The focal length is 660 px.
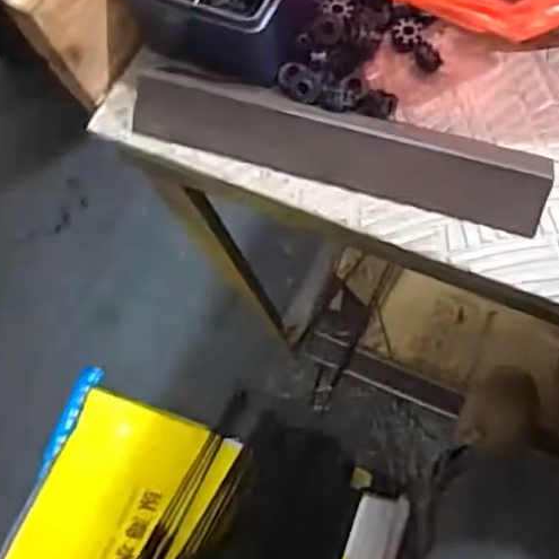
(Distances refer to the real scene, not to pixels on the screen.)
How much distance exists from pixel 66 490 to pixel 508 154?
981 millimetres

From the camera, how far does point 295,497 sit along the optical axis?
1062 mm

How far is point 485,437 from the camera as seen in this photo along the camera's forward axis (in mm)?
892

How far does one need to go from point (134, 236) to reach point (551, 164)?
105.3cm

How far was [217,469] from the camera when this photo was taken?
1.122 metres

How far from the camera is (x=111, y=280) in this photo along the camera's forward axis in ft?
4.276

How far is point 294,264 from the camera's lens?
3.559 feet

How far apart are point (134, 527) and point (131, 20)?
2.937 ft

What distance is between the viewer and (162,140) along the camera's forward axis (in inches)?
15.32

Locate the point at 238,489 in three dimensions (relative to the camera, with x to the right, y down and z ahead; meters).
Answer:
(-0.055, 0.310, 1.102)

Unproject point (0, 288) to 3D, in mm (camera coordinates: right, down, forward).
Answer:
(-514, 3, 1320)

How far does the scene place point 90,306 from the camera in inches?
51.06

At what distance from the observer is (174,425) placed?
114.1 cm

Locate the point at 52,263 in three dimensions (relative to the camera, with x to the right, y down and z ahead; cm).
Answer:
(-42.5, -4.2, 132.1)

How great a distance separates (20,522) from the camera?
1.149 m

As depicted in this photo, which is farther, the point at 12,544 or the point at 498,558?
the point at 12,544

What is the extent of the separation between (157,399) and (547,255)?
36.97 inches

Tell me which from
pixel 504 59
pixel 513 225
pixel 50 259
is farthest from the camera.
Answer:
pixel 50 259

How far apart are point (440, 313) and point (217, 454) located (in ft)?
1.380

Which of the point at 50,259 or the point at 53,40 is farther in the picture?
the point at 50,259

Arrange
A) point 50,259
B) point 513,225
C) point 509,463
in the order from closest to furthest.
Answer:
point 513,225
point 509,463
point 50,259

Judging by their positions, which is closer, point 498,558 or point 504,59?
point 504,59

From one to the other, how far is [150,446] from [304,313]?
32.3 centimetres
